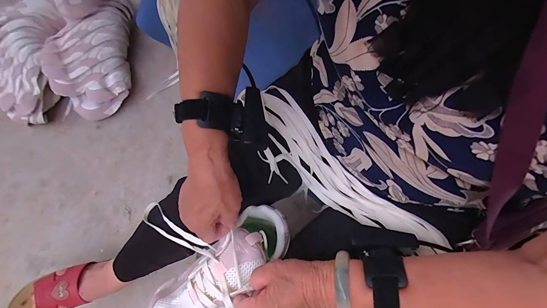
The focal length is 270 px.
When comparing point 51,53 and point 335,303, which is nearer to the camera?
point 335,303

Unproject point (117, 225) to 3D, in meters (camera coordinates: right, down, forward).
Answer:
(-0.412, 0.190, 0.715)

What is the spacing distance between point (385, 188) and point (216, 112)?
0.739 ft

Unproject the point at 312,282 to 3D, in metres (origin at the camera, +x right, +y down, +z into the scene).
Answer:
(0.039, 0.127, 0.267)

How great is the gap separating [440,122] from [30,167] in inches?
37.27

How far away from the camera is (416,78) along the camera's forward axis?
233mm

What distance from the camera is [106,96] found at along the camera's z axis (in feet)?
2.460

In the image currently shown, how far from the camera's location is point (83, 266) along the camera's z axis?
1.944ft

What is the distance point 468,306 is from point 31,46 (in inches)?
41.33

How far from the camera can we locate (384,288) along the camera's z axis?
0.243m

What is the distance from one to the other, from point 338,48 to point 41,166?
85.7 centimetres

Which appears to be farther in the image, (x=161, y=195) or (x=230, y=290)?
(x=161, y=195)

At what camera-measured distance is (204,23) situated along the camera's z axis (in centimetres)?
26.3

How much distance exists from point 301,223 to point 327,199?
0.953 ft

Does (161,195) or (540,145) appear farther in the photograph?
(161,195)

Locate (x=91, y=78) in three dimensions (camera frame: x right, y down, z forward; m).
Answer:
(-0.499, -0.207, 0.742)

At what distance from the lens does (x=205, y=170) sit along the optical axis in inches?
10.73

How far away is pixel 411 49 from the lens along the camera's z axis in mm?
222

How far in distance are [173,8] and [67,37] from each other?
348mm

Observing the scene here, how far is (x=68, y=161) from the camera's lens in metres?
0.765

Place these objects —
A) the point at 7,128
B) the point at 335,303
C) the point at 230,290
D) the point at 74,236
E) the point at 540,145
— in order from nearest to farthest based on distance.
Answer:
the point at 540,145, the point at 335,303, the point at 230,290, the point at 74,236, the point at 7,128

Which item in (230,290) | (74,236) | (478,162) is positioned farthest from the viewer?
(74,236)

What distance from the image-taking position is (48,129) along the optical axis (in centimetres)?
78.5
